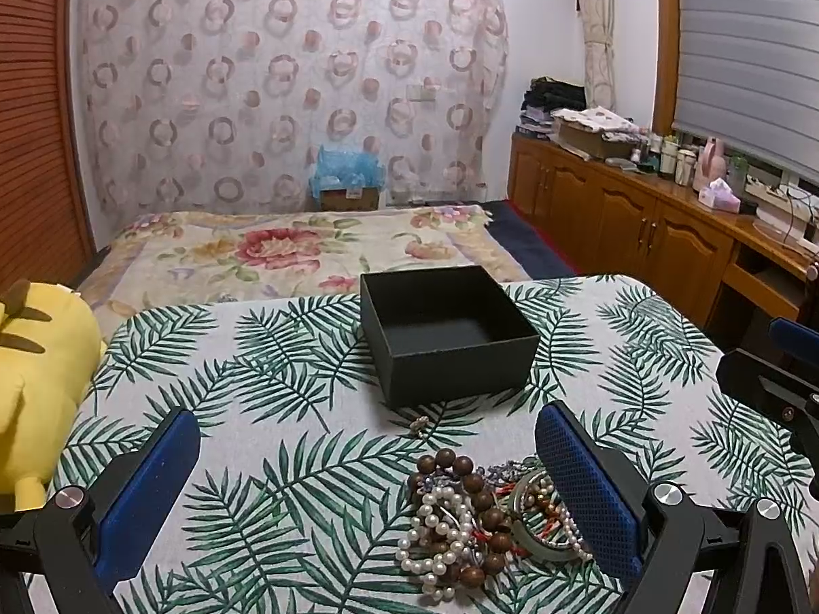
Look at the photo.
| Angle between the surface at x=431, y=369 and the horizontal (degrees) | 90 |
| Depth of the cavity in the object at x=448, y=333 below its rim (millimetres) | 54 |
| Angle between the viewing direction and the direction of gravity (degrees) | 57 |
